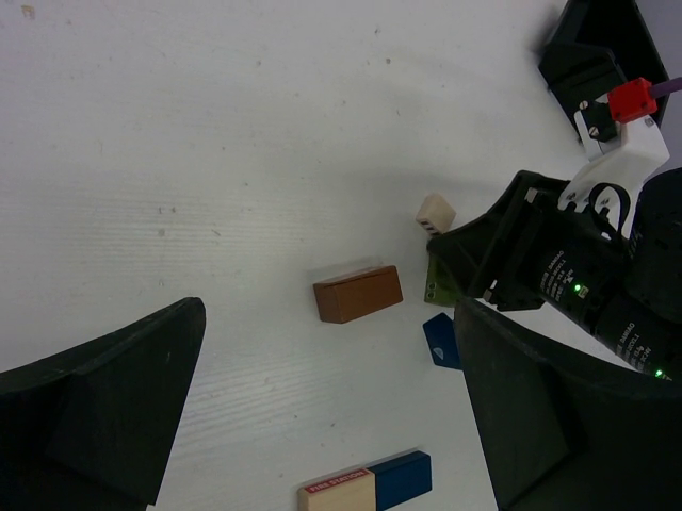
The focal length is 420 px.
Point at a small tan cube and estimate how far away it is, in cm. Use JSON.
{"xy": [437, 213], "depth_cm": 37.8}
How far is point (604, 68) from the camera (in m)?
0.469
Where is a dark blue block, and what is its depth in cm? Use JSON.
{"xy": [403, 478], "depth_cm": 33.1}
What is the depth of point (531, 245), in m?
0.287
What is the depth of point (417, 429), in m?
0.358
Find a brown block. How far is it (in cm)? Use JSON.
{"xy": [348, 297], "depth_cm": 29.7}
